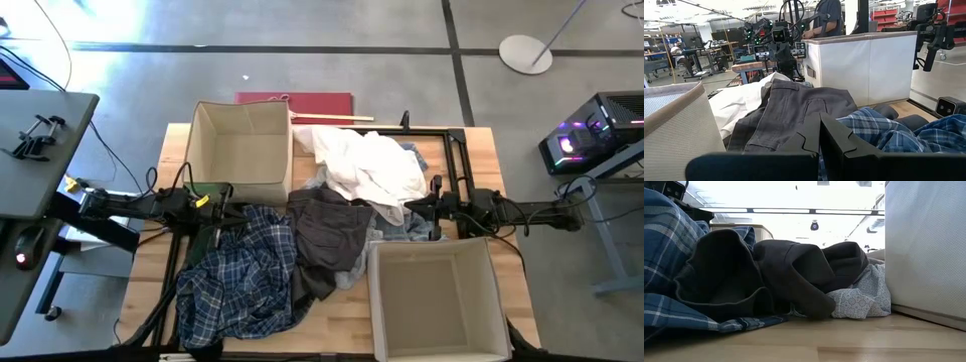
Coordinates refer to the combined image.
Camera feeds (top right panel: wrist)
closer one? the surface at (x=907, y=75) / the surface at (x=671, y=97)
the surface at (x=671, y=97)
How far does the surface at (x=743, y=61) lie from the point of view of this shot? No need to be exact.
The surface at (x=743, y=61) sits about 1799 millimetres away.
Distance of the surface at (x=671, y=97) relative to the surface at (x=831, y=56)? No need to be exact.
approx 336 millimetres
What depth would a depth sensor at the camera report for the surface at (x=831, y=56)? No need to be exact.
Its depth is about 419 millimetres.
